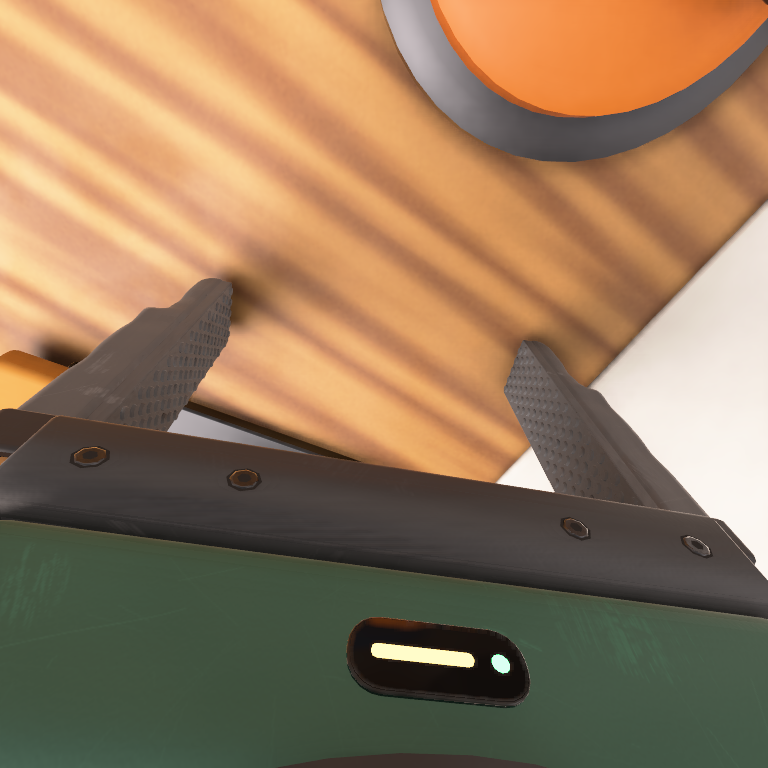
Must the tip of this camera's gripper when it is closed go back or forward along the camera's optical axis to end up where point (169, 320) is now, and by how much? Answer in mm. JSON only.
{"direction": "back", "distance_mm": 53}

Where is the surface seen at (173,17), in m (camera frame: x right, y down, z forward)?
(-0.063, -0.109, 0.143)

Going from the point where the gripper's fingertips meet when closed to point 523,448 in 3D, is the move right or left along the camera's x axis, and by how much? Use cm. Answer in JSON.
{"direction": "right", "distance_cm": 6.4}

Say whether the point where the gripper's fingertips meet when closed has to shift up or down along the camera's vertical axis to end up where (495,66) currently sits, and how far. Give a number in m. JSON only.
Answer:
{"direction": "up", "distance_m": 0.065}

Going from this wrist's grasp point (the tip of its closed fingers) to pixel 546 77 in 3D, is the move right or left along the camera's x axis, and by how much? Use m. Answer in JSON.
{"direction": "right", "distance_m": 0.044}

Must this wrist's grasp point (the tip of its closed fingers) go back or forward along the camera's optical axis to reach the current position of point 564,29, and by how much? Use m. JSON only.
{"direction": "back", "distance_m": 0.068}

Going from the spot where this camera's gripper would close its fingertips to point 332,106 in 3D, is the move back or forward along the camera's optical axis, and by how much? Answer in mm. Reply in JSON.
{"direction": "back", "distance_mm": 33}

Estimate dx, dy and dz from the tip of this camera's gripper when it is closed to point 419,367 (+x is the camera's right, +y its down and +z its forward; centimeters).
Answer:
(1.7, 1.0, 0.9)

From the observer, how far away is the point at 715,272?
170 mm

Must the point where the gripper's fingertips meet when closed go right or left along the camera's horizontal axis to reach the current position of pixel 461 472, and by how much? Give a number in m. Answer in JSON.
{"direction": "right", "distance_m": 0.038}

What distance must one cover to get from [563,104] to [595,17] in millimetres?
19

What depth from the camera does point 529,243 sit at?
170 mm

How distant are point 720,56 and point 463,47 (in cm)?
6.5

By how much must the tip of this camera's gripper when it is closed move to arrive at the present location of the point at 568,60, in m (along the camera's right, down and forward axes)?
(0.049, -0.064, -0.065)

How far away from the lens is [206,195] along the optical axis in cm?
16.5

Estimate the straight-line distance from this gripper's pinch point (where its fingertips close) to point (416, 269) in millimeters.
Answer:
31

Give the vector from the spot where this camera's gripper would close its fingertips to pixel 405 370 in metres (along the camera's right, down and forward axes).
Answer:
(0.012, 0.011, 0.009)

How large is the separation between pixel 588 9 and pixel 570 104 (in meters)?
0.020

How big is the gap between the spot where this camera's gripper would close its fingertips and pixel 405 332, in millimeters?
12

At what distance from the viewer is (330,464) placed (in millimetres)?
75
